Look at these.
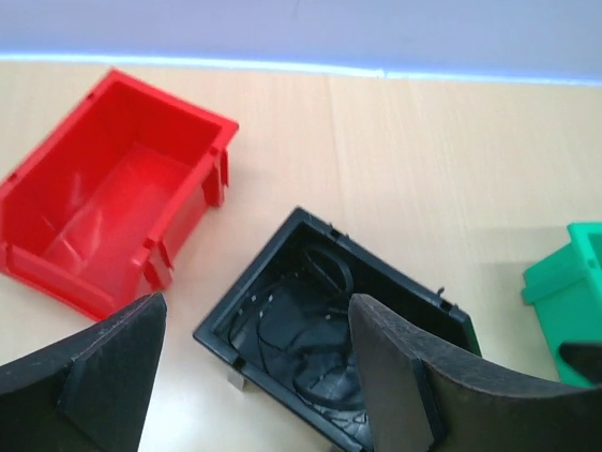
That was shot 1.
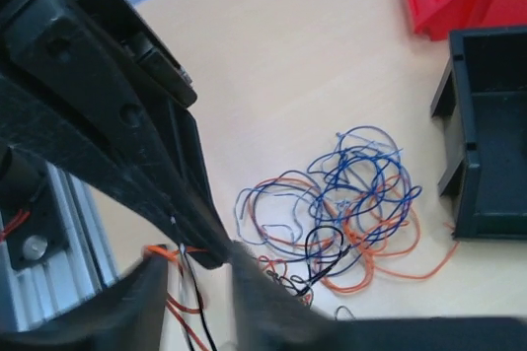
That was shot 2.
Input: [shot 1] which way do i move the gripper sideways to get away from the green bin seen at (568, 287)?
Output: Left
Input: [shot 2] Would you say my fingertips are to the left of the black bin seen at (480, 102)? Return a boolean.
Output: True
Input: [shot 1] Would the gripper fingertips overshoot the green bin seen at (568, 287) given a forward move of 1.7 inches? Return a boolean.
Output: False
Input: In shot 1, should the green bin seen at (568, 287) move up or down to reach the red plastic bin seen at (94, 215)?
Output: Up
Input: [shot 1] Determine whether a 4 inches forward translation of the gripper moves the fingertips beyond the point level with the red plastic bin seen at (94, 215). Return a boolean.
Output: False
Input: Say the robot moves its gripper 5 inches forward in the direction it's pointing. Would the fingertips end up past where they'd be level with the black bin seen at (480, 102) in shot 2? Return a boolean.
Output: False
